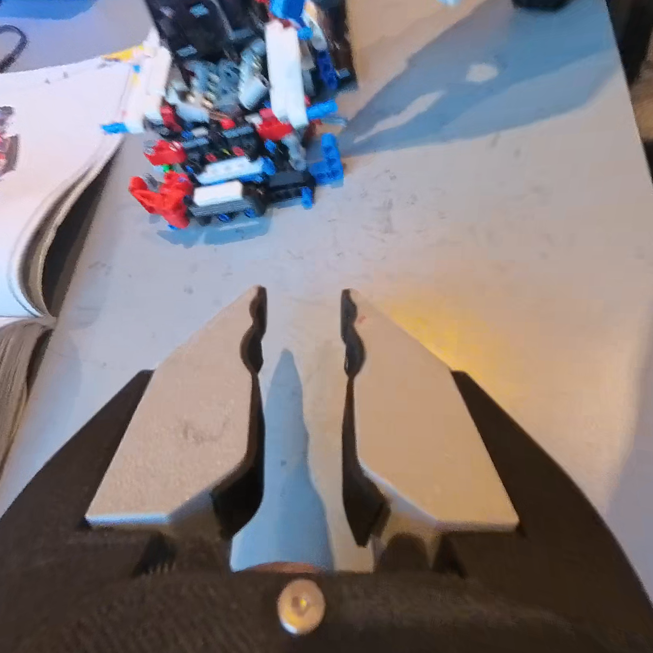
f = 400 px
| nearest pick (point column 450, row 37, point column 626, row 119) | Point column 626, row 119 |
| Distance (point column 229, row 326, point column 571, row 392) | 12.6 cm |
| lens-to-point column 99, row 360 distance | 20.1 cm |
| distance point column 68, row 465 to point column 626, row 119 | 25.6 cm |
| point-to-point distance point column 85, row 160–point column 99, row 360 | 15.6 cm |
